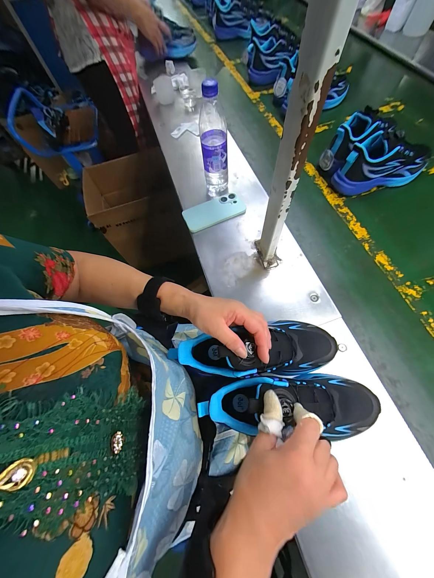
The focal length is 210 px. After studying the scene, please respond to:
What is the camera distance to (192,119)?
724 millimetres

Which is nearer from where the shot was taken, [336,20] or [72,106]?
[336,20]

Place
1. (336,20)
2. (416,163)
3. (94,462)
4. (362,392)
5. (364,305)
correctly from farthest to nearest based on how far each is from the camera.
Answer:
(416,163)
(364,305)
(362,392)
(336,20)
(94,462)

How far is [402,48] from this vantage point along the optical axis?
35.24 inches

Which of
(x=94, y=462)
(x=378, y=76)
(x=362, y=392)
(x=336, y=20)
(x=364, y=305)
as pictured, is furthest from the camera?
(x=378, y=76)

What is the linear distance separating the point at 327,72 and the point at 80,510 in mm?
373

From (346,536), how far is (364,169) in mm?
703

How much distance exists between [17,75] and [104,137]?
2.081 ft

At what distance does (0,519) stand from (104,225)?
3.247 ft

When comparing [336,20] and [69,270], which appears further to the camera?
[69,270]

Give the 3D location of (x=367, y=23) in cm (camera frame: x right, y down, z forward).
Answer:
(72.2, -127.1, 98.7)

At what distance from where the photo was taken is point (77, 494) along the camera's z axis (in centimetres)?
11.8

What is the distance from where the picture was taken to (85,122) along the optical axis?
3.562 feet

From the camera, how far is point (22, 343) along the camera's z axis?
0.138 meters

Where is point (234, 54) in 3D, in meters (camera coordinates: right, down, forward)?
(0.087, -1.145, 1.007)

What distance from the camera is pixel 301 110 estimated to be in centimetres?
22.0

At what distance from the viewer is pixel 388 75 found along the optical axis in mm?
897

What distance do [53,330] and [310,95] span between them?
31.0cm

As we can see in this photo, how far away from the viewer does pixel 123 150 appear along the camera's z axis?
1.125 meters

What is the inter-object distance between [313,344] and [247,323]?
0.149 m

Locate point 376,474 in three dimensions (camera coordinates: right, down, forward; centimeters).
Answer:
(24.5, 28.6, 31.7)

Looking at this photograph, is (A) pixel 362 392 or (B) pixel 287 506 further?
(A) pixel 362 392

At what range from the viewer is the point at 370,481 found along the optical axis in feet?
1.030
